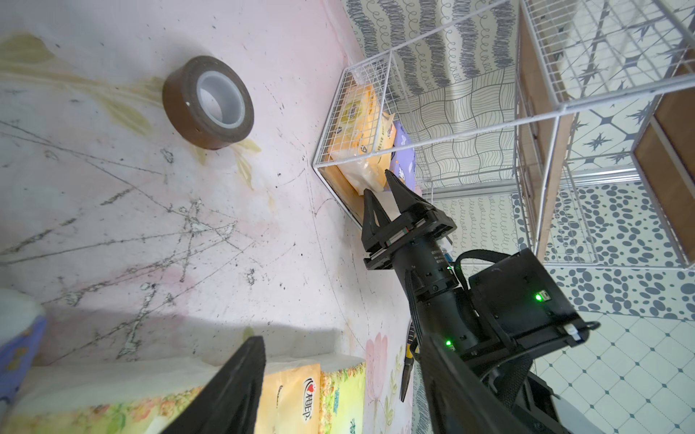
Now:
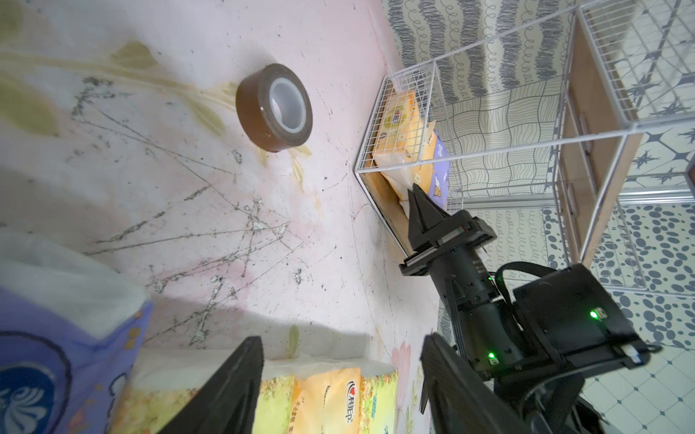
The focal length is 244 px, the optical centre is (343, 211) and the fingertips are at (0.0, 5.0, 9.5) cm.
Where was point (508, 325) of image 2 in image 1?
[464, 312]
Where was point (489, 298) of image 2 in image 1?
[447, 286]
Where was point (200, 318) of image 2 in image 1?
[129, 329]
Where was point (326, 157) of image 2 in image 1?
[278, 153]
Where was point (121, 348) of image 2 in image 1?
[4, 370]
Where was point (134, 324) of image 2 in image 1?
[21, 343]
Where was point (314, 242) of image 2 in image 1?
[268, 240]
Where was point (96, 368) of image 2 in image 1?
out of view
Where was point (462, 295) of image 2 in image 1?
[421, 285]
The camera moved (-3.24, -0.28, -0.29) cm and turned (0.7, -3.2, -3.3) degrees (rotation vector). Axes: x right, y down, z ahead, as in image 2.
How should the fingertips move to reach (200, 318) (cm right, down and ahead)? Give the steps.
In image 1: (129, 329)
Lens distortion: small
Corrected for the turn = (129, 329) rotated by (-0.7, 3.2, 3.3) degrees = (145, 315)
Shift in x = 145 − 200 = -55 px
Pixels from centre = 145 − 343 = -198 px
Depth = (focal length × move right − pixels from centre × move ahead) ÷ shift = (244 × (-3.24) − (-198) × (-0.29)) ÷ (-55) = (-790.56 − 57.42) ÷ (-55) = -847.98 ÷ (-55) = 15.4 cm
Right of the camera ≈ -9.0 cm
Down from the camera ≈ 6.3 cm
Offset = (right, down, depth) − fingertips = (-9.0, 6.3, 15.4) − (0.0, 5.0, 9.5) = (-9.0, 1.3, 5.9) cm
Between the fingers? no
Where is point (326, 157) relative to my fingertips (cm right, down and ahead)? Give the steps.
In image 1: (278, 153)
Lens distortion: small
Corrected for the turn = (278, 153) rotated by (-0.7, 3.2, 3.3) degrees = (296, 154)
Shift in x = 296 − 326 = -30 px
Pixels from centre = 296 − 343 = -47 px
Depth = (focal length × move right − pixels from centre × move ahead) ÷ shift = (244 × (-3.24) − (-47) × (-0.29)) ÷ (-30) = (-790.56 − 13.63) ÷ (-30) = -804.19 ÷ (-30) = 26.8 cm
Right of the camera ≈ -1.8 cm
Down from the camera ≈ -5.6 cm
Offset = (right, down, depth) − fingertips = (-1.8, -5.6, 26.8) − (0.0, 5.0, 9.5) = (-1.8, -10.6, 17.3) cm
Between the fingers? no
